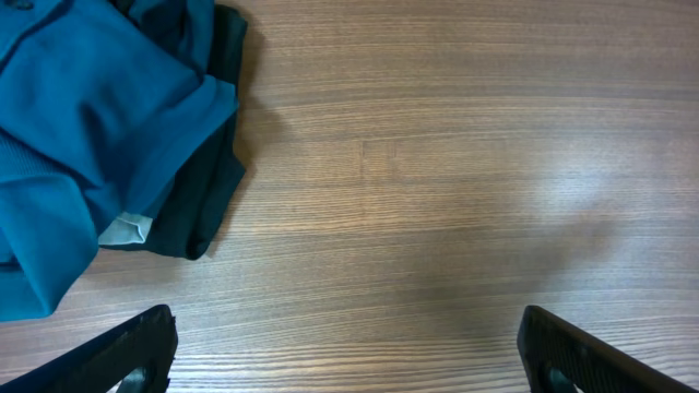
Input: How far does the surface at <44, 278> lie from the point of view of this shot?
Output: 23.0 centimetres
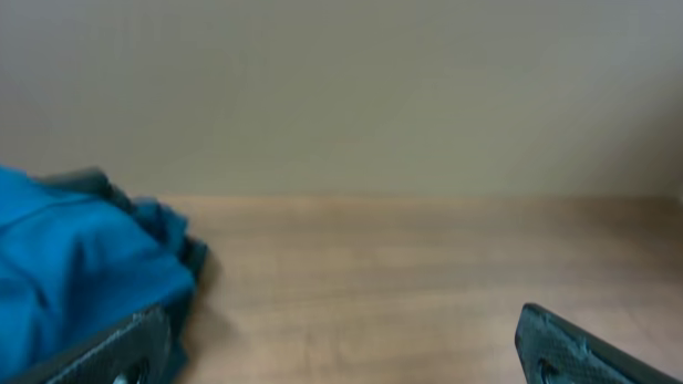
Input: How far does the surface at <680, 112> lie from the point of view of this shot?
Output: 70.0 centimetres
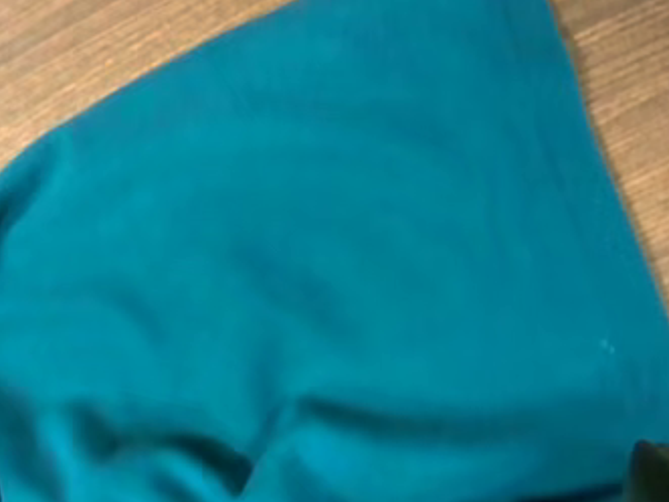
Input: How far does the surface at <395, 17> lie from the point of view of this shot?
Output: 27.2 centimetres
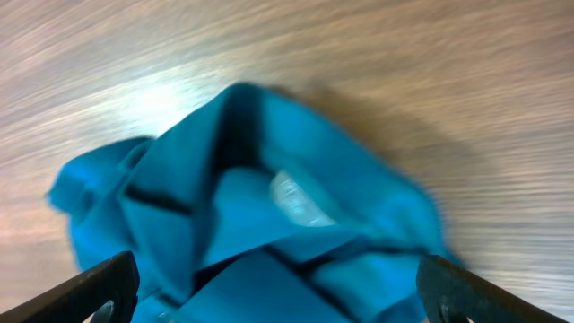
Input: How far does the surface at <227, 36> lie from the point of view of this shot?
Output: 23.4 centimetres
